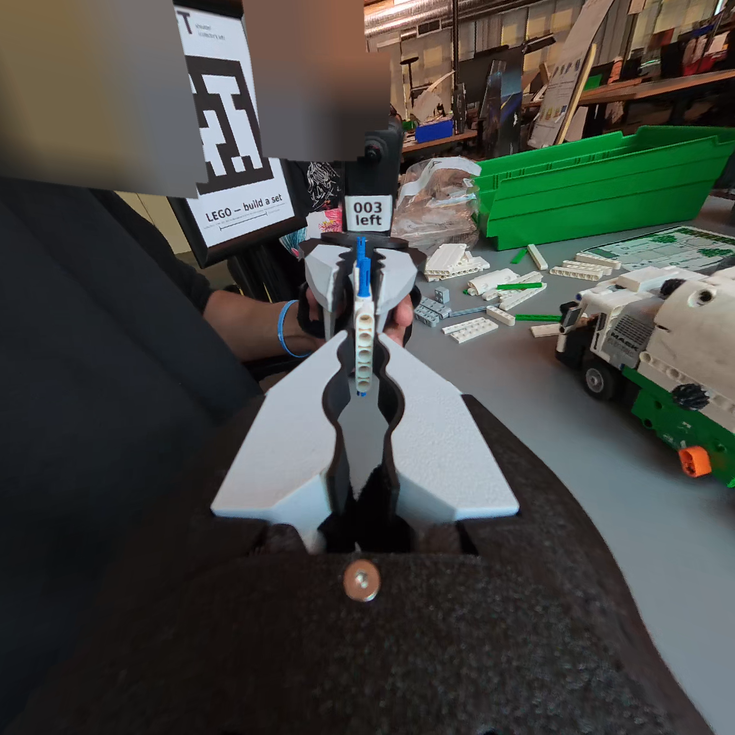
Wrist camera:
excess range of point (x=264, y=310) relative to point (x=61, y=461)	9.6 inches
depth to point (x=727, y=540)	5.9 inches
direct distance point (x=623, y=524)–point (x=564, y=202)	17.1 inches
